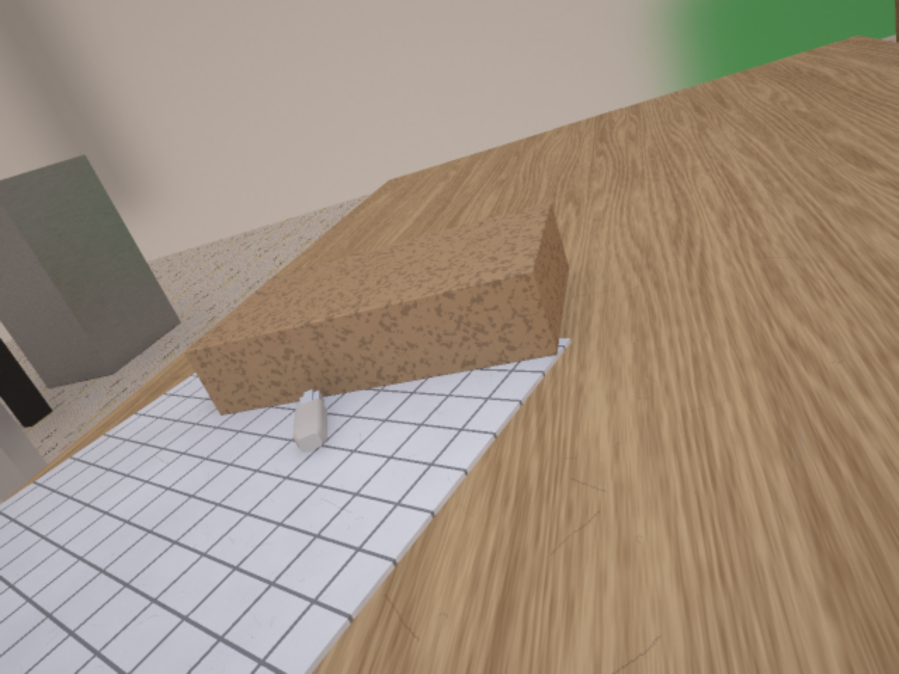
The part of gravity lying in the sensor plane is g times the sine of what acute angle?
67°

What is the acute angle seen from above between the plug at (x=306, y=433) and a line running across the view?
79°

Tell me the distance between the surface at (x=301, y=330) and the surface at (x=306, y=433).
6 centimeters

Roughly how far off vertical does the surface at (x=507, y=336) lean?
0°

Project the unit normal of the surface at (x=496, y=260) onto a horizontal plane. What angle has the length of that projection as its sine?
0°

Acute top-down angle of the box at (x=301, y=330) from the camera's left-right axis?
13°

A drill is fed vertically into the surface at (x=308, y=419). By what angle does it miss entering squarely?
1°

